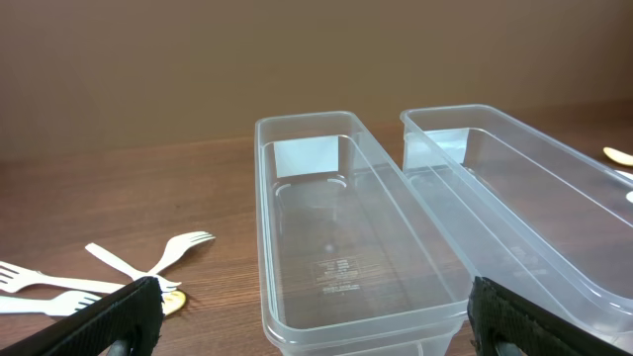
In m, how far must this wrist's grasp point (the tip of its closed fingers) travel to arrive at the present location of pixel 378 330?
0.10

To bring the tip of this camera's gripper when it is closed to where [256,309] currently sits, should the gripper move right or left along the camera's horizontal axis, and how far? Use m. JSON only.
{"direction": "left", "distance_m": 0.054}

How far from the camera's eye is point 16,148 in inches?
21.71

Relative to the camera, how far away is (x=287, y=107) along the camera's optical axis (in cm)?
59.9

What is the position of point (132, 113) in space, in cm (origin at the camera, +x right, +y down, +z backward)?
(-32.2, -11.4, -55.4)

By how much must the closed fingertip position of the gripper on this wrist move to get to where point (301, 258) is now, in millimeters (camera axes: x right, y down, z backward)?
(-16, 50, -242)

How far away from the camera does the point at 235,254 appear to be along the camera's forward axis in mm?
345

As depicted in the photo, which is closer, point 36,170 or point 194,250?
point 194,250

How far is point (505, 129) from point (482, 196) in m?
0.18

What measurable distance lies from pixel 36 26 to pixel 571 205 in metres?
0.73

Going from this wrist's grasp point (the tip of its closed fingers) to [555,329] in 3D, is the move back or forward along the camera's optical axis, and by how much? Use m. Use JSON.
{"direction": "back", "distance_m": 0.032}

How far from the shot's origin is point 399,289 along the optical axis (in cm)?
30.0

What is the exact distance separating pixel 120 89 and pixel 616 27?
93.7 centimetres

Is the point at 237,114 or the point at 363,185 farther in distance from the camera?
the point at 237,114

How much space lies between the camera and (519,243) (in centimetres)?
24.8

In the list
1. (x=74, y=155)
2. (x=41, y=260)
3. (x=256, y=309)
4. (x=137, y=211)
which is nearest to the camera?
(x=256, y=309)

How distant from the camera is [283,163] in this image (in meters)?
0.45

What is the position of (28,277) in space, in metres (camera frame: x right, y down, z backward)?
(-0.291, 0.099, -0.319)

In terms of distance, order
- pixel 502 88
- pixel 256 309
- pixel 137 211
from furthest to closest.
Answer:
pixel 502 88 → pixel 137 211 → pixel 256 309

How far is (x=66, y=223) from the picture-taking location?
40.1 centimetres

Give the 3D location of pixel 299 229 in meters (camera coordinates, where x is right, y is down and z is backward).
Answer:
(-0.021, 0.060, -0.376)

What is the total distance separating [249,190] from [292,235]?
11.8cm

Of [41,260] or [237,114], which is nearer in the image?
[41,260]

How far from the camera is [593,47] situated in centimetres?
64.5

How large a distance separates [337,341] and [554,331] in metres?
0.13

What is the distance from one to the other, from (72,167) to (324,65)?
0.46 m

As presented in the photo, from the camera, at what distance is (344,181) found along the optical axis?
0.46m
